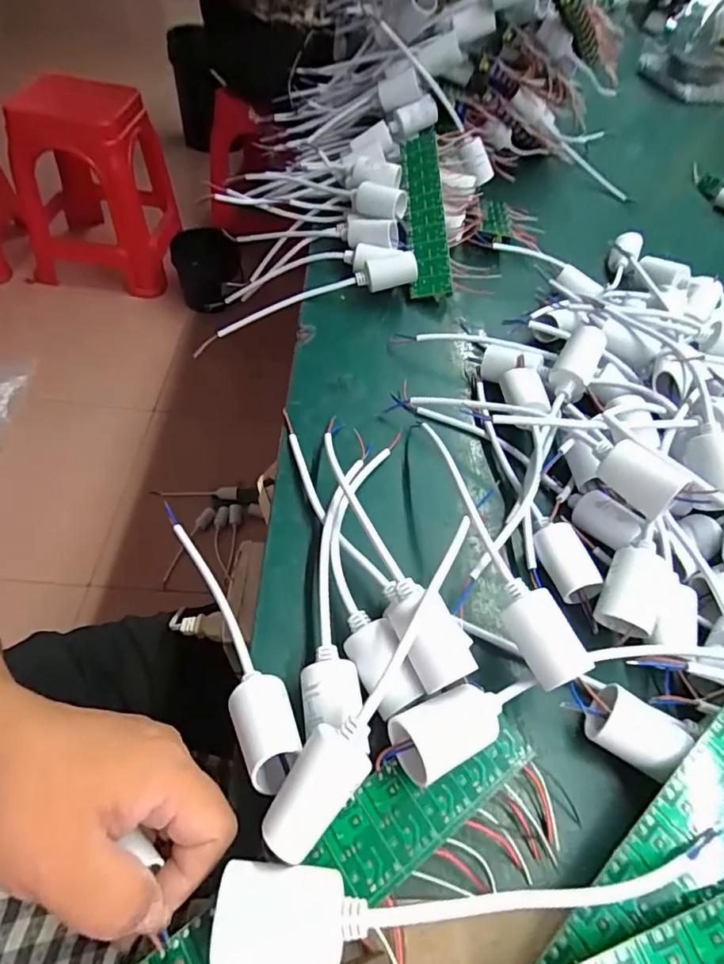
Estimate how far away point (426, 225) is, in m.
0.505
